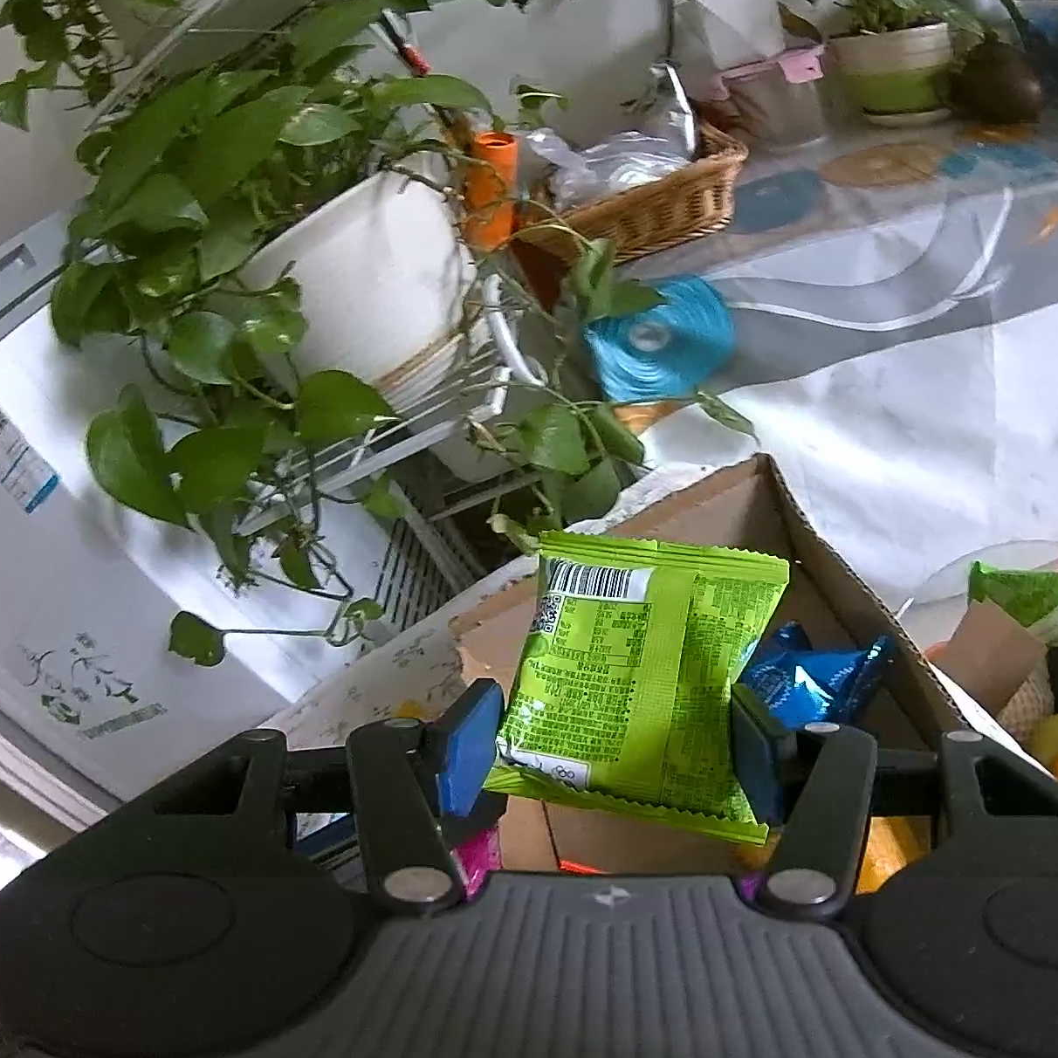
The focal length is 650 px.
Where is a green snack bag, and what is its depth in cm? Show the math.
Position in the image: (639, 674)
Edges: (625, 812), (683, 544)
Apparent size = sqrt((683 - 625)**2 + (812 - 544)**2) = 274 px
Actual size ~ 5.5 cm
Distance from the camera = focal length * actual size / apparent size = 650 * 5.5 / 274 = 13.0 cm
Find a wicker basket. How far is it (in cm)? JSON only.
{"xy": [656, 202], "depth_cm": 43.4}
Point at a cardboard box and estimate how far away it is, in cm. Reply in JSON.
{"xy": [840, 578], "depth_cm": 29.9}
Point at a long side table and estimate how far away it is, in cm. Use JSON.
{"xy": [1023, 237], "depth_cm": 36.8}
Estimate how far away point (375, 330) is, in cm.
37.6
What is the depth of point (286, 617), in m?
0.528
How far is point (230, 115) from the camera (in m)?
0.250
